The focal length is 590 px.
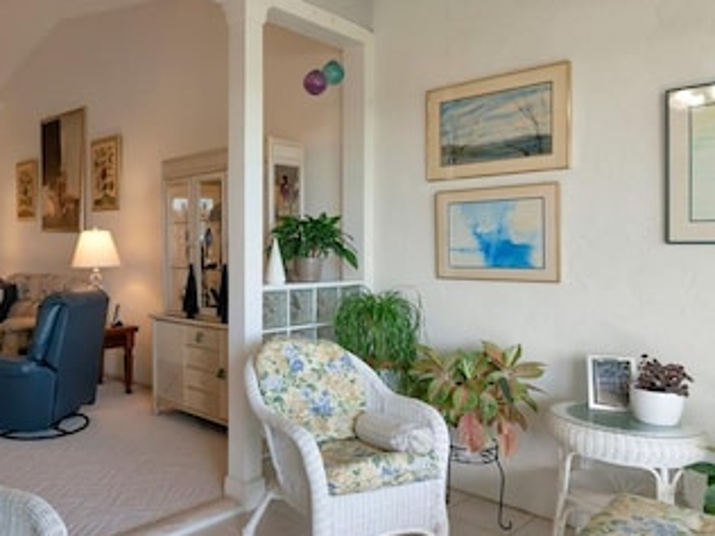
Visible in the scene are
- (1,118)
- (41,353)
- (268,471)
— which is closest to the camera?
(268,471)

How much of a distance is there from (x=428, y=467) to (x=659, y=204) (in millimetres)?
1466

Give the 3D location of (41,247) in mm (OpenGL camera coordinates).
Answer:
(-3521, 220, -5915)

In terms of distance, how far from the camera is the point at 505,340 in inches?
124

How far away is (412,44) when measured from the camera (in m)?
3.35

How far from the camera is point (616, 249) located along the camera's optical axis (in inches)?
114

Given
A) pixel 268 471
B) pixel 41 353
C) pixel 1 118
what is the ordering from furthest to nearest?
1. pixel 1 118
2. pixel 41 353
3. pixel 268 471

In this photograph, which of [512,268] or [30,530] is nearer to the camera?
[30,530]

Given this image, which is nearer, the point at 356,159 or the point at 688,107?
the point at 688,107

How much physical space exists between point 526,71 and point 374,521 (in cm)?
215

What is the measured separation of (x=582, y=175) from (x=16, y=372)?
11.2ft

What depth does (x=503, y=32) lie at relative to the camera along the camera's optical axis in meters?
3.10

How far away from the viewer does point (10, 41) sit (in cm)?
545

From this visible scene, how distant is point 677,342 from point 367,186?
160 centimetres

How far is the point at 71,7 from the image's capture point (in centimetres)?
499

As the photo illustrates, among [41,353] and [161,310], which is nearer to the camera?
[41,353]

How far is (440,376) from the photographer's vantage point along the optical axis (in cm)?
286

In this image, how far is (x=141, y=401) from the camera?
4540 mm

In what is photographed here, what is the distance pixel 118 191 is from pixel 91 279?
867 mm

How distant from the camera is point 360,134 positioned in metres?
3.45

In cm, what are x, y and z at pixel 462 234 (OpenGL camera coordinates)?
(50, 18, -323)

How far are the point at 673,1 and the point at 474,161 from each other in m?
1.00

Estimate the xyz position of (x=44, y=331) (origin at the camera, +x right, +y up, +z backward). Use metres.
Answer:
(-2.10, -0.43, -3.58)
